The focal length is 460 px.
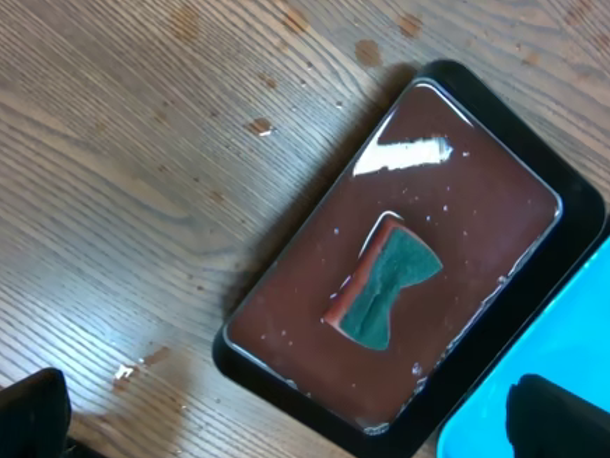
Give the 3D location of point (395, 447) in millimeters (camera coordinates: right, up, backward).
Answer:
(74, -181, -376)

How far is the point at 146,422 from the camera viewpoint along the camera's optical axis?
35.7 centimetres

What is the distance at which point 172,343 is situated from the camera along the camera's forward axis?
34.9cm

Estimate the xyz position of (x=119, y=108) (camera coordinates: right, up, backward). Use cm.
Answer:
(-12.9, 8.4, -31.3)

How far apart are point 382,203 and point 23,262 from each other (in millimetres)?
269

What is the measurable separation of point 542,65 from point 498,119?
5.7 centimetres

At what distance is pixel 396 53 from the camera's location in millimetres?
337

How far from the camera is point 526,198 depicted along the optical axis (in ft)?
1.216

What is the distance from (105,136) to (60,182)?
4.6cm

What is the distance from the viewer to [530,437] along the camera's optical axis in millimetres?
88

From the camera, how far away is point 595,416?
7.4 centimetres

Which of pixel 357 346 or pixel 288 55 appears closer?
pixel 288 55

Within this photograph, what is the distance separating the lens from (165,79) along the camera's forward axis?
12.37 inches

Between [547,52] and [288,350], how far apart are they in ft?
1.007

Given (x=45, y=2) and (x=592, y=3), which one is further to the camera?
(x=592, y=3)

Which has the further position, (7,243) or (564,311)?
(564,311)

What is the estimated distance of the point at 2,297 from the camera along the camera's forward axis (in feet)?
1.057

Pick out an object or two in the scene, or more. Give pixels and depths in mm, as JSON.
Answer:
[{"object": "brown tray", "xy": [304, 317], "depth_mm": 359}]
